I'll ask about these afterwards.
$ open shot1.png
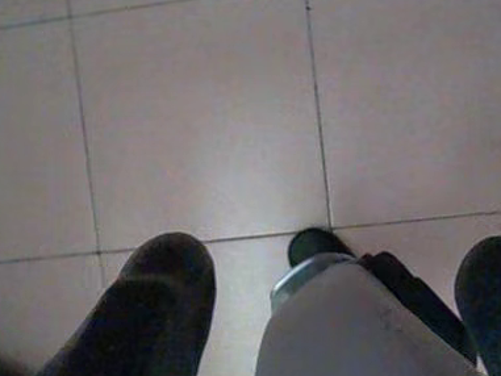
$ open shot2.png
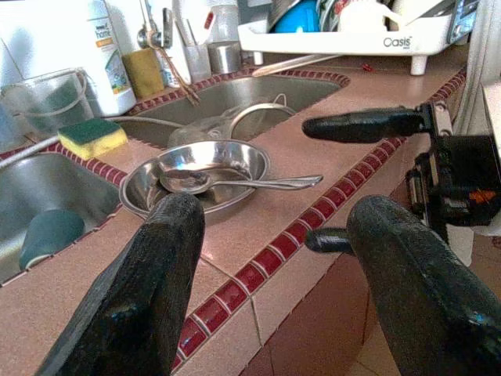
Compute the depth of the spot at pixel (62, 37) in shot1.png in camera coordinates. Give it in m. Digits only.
0.66
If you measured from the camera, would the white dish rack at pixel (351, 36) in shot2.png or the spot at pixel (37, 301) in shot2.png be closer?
spot at pixel (37, 301) in shot2.png
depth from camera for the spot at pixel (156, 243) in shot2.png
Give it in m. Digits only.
0.07
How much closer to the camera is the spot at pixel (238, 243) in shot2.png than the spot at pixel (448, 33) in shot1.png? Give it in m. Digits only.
0.33
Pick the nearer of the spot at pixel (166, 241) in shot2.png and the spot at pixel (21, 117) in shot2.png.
spot at pixel (166, 241) in shot2.png
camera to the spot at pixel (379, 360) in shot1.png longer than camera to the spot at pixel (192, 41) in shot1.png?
no
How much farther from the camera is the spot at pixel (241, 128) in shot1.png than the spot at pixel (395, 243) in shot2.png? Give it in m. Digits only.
0.55
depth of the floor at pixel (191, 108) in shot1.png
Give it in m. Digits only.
0.64
